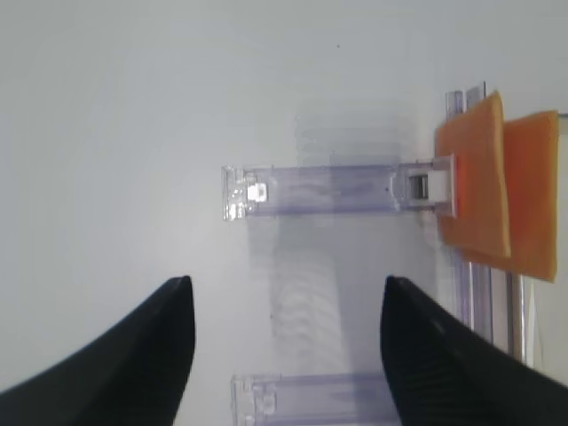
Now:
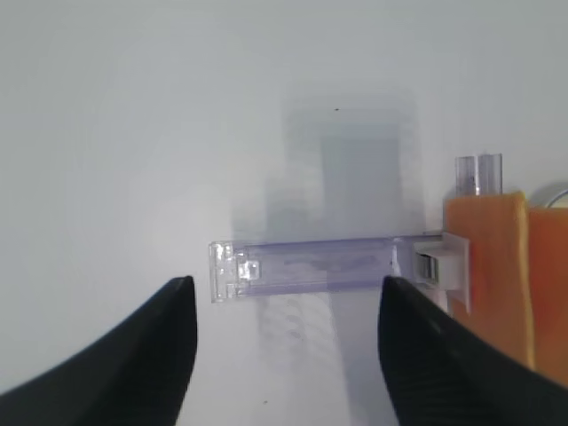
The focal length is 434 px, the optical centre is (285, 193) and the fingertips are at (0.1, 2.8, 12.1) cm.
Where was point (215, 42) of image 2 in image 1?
out of view
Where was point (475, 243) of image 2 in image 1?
[459, 156]
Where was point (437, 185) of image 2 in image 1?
[429, 120]
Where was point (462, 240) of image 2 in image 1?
[449, 157]
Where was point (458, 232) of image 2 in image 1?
[446, 153]
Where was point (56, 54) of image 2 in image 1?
out of view
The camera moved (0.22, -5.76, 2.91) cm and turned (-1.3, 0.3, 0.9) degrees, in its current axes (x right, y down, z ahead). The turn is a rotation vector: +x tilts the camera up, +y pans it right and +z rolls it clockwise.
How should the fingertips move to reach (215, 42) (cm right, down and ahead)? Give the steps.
Same point in image 1: out of view, so can't triangulate
Depth: about 28.2 cm
Right of the camera = (x - centre x) * depth / focal length = (215 - 285) * 28.2 / 434 = -4.5 cm
Down from the camera = (y - centre y) * depth / focal length = (42 - 193) * 28.2 / 434 = -9.8 cm
From the fingertips = (right, down, depth) - fingertips = (-4.5, -9.8, 28.2) - (0.1, 2.8, 12.1) = (-4.6, -12.6, 16.1) cm
Would the fingertips close on that exact spot? no
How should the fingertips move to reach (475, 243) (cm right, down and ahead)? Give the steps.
Same point in image 1: (459, 156)
Lens distortion: small
With the camera's turn undone = (459, 156) rotated by (1.3, -0.3, -0.9) degrees = (456, 143)
Disparity in y = 143 - 243 = -100 px
Pixels from centre = 143 - 193 = -50 px
Depth = (focal length * move down - pixels from centre * move ahead) / disparity = (434 * (-5.76) - (-50) * 2.91) / (-100) = (-2499.84 - (-145.5)) / (-100) = -2354.34 / (-100) = 23.5 cm
Right of the camera = (x - centre x) * depth / focal length = (475 - 285) * 23.5 / 434 = 10.3 cm
Down from the camera = (y - centre y) * depth / focal length = (243 - 193) * 23.5 / 434 = 2.7 cm
From the fingertips = (right, down, depth) - fingertips = (10.3, 2.7, 23.5) - (0.1, 2.8, 12.1) = (10.2, -0.1, 11.4) cm
Would the fingertips close on that exact spot? no
